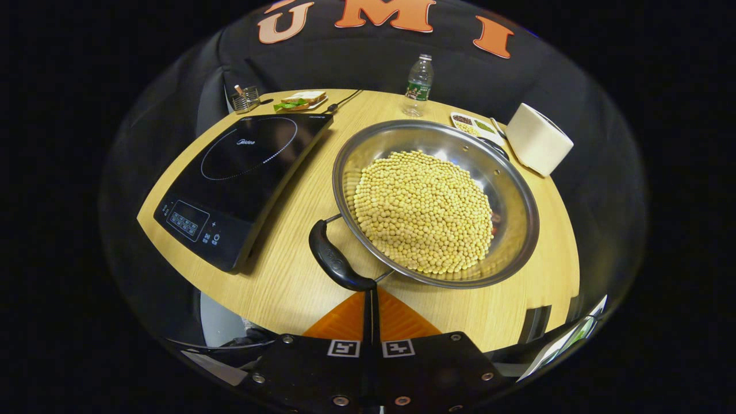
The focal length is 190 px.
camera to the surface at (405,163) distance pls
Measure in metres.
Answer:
about 0.278 m
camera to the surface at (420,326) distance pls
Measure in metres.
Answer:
about 0.085 m
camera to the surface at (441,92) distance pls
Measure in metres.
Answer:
about 0.532 m
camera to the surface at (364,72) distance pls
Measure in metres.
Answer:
about 0.520 m
